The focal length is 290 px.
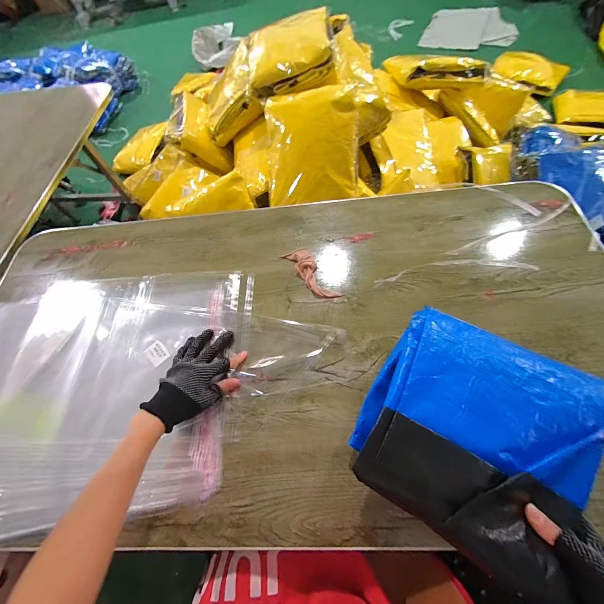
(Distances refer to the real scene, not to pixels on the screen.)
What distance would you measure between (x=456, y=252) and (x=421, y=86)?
2.709 feet

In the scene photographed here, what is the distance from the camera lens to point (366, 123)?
777 mm

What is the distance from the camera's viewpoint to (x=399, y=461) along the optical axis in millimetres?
320

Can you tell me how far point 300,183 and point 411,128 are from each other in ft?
1.509

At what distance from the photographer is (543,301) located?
0.486 m

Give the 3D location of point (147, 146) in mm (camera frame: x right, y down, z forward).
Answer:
(-789, -795, 1489)

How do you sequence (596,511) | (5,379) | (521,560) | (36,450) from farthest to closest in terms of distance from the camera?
1. (5,379)
2. (36,450)
3. (596,511)
4. (521,560)

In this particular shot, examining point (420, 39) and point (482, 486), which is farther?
point (420, 39)

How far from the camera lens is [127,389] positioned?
489 mm

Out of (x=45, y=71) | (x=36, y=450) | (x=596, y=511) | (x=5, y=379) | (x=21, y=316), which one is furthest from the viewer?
(x=45, y=71)

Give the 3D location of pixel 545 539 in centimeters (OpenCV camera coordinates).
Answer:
(24.6, 24.1, 29.5)

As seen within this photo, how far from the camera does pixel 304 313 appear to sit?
0.523 meters

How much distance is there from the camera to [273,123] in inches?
29.76

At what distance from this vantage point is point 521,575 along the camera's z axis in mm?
288

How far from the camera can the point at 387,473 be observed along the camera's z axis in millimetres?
317

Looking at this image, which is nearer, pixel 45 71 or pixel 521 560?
pixel 521 560

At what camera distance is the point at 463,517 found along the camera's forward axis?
29.9 cm

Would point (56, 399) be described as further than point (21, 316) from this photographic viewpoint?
No

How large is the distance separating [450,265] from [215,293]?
0.442 m

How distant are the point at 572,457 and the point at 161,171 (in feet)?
4.241

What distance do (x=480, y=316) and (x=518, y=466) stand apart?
24.2cm

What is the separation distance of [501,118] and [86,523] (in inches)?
67.65

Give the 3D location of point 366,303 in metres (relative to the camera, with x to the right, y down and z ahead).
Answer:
(0.115, 0.003, 0.515)
